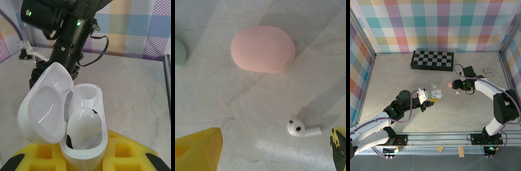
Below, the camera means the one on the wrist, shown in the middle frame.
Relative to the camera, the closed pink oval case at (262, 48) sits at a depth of 5.3 in.
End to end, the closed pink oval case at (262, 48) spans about 2.4 in.
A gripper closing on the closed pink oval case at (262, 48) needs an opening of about 1.6 in.
